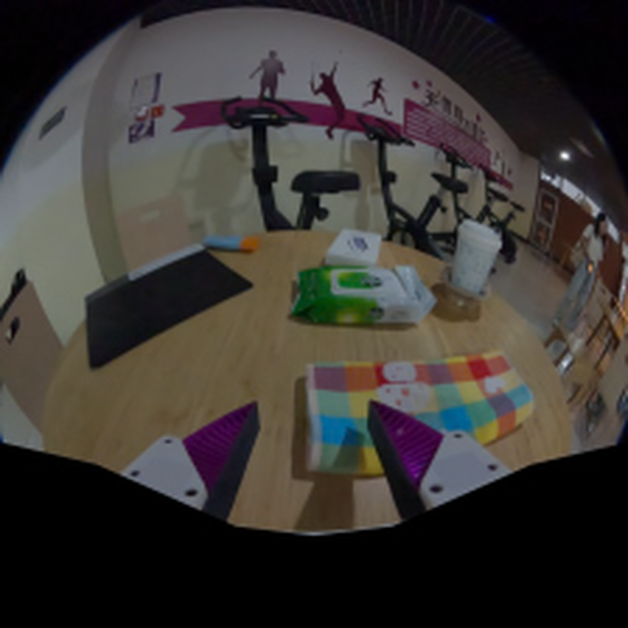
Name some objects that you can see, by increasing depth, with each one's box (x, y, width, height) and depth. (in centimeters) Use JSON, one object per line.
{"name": "colorful checkered cloth", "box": [306, 350, 227, 127], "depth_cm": 22.8}
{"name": "white plastic cup", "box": [451, 219, 51, 75], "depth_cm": 33.1}
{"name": "black mat", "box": [87, 252, 165, 115], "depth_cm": 33.1}
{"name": "green wet wipes pack", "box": [292, 266, 143, 59], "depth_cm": 35.7}
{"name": "white box", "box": [325, 230, 56, 36], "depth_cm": 52.4}
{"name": "blue and orange object", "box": [202, 235, 56, 17], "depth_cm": 55.0}
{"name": "black exercise bike", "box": [221, 98, 141, 135], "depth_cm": 109.2}
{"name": "black exercise bike", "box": [418, 143, 56, 112], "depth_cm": 137.8}
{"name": "black exercise bike", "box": [359, 115, 84, 143], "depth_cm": 179.7}
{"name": "black exercise bike", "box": [477, 165, 47, 99], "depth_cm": 308.7}

